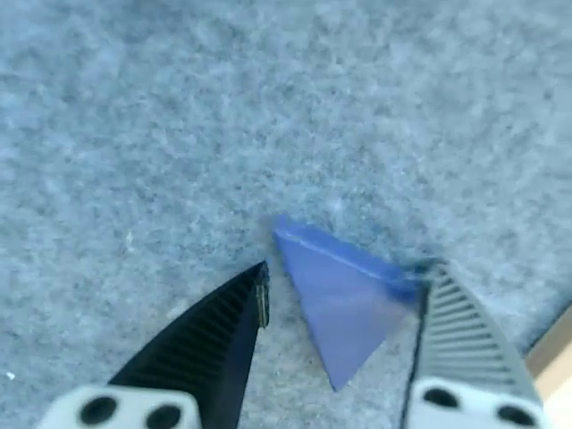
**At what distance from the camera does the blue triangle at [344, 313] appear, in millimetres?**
The camera is separated from the blue triangle at [344, 313] by 116 millimetres.

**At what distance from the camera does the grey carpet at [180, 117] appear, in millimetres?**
From the lens, the grey carpet at [180, 117] is about 96 millimetres away.

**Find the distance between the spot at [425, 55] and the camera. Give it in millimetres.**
In this image, the depth of the spot at [425, 55] is roughly 88 millimetres.

